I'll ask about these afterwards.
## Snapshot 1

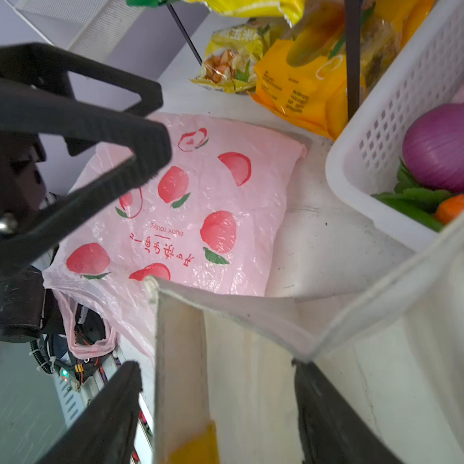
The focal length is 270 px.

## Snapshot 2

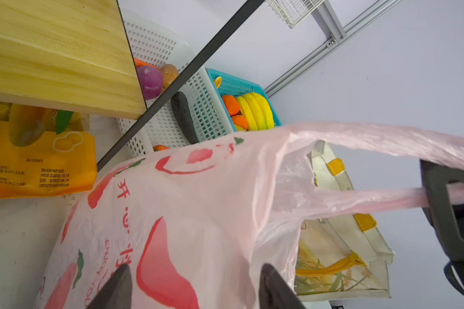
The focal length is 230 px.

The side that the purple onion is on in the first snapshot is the right.
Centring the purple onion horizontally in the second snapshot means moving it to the right.
